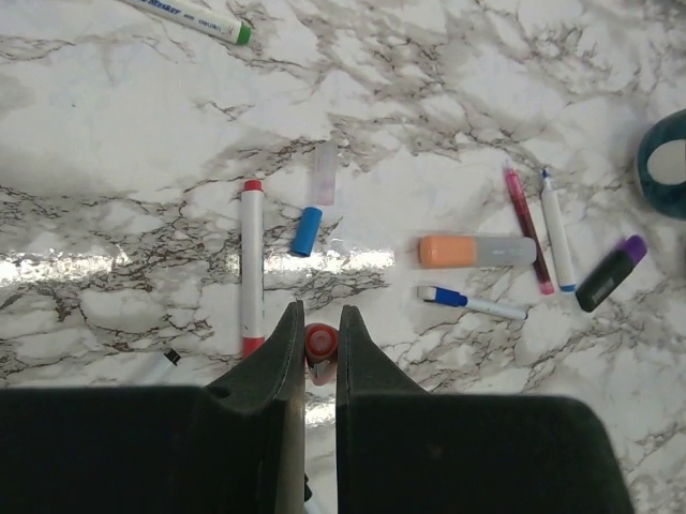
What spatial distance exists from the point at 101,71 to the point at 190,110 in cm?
4.7

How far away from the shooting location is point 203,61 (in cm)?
24.6

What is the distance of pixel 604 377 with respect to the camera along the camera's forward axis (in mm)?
409

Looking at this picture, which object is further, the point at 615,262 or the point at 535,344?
the point at 615,262

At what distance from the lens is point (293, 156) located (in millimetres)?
270

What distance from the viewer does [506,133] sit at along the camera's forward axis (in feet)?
1.186

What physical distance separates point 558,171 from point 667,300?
0.725ft

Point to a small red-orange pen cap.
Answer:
(321,341)

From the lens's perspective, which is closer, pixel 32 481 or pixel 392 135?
pixel 32 481

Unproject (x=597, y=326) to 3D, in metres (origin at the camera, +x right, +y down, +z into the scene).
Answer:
(0.247, 0.063, 0.408)

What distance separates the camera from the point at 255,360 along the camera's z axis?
0.094 meters

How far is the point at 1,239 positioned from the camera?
0.653 feet

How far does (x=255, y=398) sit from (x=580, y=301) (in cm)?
39.8

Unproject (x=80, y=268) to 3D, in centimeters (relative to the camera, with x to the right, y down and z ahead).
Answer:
(-13.6, 0.3, 21.3)

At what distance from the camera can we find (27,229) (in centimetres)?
20.4

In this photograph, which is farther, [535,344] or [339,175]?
[535,344]

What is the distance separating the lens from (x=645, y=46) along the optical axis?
47.4 cm

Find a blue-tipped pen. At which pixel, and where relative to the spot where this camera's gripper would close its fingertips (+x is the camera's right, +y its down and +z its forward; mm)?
(556, 230), offset (195, -47, 224)

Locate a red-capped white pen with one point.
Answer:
(252,269)

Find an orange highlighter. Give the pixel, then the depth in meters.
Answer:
(477,252), 0.316 meters

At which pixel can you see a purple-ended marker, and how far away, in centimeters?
(608, 273), 39.8 centimeters

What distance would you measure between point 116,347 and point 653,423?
520 millimetres

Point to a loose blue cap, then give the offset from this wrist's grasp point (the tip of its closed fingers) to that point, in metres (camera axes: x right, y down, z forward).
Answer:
[307, 230], offset (-0.018, -0.038, 0.114)
